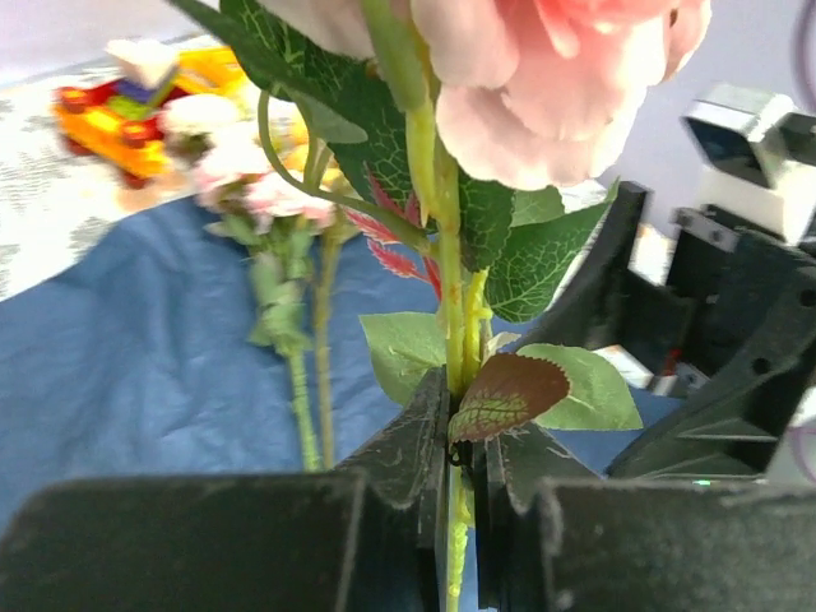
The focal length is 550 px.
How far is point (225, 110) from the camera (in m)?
0.561
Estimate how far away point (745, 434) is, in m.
0.241
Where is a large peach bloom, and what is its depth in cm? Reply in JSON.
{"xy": [548, 64], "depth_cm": 6.9}
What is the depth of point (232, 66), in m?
0.657
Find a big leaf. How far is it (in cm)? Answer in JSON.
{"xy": [597, 407], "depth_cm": 13.6}
